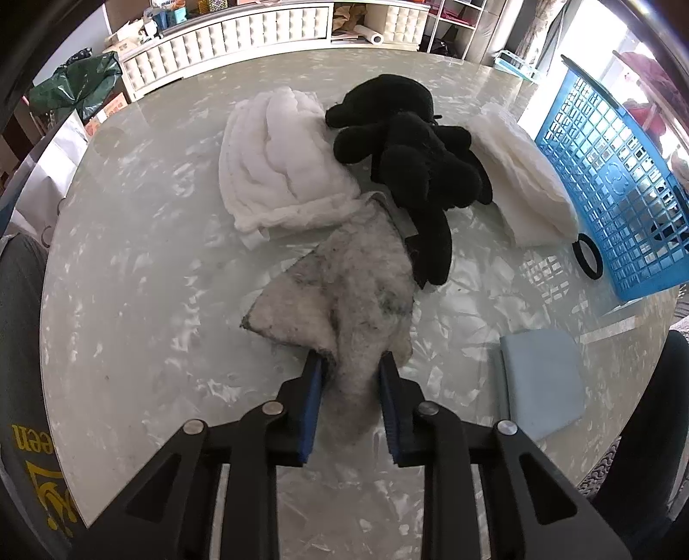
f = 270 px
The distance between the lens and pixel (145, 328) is 127 millimeters.
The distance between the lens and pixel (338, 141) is 142 millimeters.
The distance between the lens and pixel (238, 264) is 146 millimeters.
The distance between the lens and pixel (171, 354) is 124 millimeters.
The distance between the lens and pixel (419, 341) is 141 millimeters.
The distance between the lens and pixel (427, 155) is 130 millimeters.
